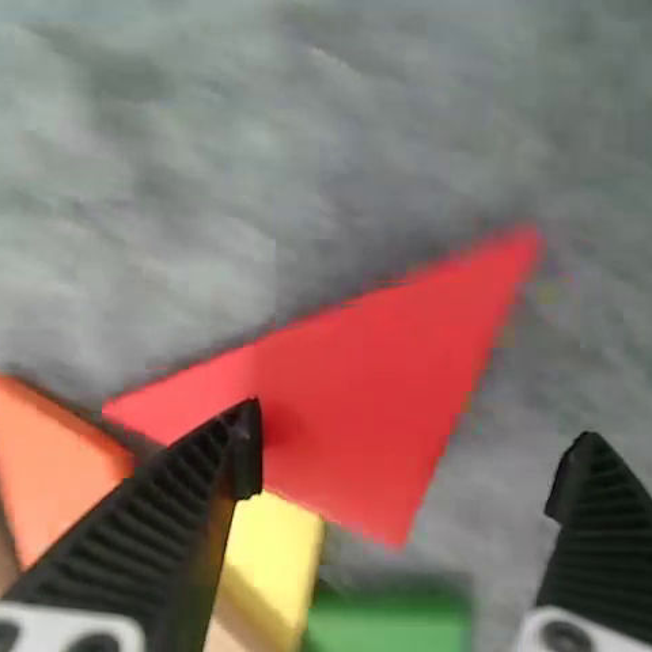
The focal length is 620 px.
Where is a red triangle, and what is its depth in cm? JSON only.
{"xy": [361, 386], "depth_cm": 12.1}
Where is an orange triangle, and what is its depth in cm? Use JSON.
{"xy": [57, 465], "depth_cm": 13.2}
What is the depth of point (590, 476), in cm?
10.1
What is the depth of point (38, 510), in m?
0.14
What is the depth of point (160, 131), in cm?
11.9
